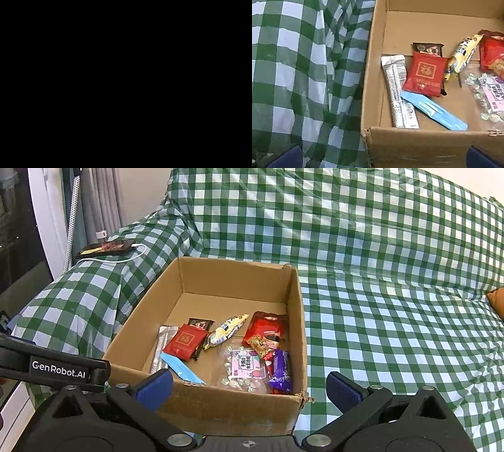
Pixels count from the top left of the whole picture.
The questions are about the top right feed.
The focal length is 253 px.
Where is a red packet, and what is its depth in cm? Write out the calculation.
Pixel: (425, 74)
Opposite edges: (408, 69), (443, 78)
Size in pixels = √((443 − 408)² + (78 − 69)²) = 36 px
Physical size ≈ 5.6 cm
Distance from the camera = focal length × physical size ÷ size in pixels = 253 × 5.6 ÷ 36 = 39.4 cm
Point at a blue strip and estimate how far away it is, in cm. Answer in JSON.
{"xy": [435, 111], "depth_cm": 36.5}
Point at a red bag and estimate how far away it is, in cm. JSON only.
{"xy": [500, 59], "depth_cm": 42.3}
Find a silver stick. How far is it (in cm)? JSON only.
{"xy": [398, 93], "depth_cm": 38.4}
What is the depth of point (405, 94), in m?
0.377
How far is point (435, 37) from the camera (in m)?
0.476
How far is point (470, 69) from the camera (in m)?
0.426
